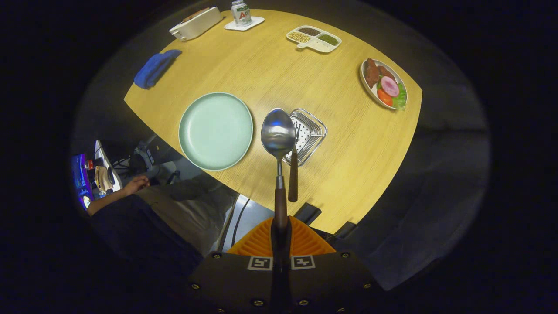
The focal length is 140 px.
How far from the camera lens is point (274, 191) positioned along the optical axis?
0.374 m

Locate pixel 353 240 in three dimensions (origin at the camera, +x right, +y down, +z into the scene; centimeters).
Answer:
(28.1, 35.2, 43.4)

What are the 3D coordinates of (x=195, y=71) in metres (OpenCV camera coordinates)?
(-0.268, -0.321, 0.288)

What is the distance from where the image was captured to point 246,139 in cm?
32.8

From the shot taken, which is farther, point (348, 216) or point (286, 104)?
point (348, 216)

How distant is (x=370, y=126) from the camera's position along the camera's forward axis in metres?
0.331

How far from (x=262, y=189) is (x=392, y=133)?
0.431 meters

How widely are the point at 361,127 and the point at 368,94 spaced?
12.2 cm

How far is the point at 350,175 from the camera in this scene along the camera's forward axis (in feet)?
1.199

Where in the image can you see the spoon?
(277, 139)

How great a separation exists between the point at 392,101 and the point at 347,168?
28.5 centimetres

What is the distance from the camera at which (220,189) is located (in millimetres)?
735

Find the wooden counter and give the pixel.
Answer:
[261, 65]

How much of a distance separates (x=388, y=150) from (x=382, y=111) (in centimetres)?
13.5

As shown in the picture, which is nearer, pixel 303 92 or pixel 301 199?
pixel 303 92

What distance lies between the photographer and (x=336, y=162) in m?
0.358

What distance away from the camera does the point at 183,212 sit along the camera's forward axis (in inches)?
14.05

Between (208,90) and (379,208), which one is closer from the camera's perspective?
(208,90)

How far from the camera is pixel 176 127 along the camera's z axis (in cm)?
32.4
